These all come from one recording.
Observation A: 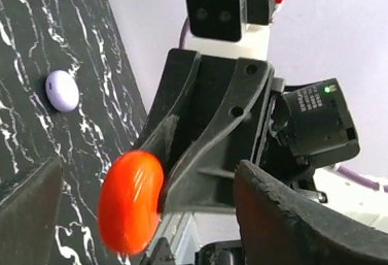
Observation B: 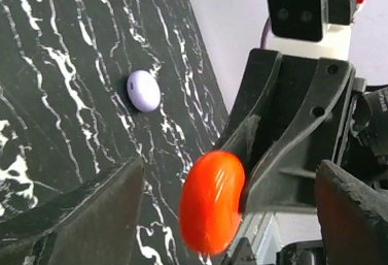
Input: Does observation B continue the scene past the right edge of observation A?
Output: no
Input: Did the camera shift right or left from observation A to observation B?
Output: left
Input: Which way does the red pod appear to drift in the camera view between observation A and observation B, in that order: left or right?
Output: right
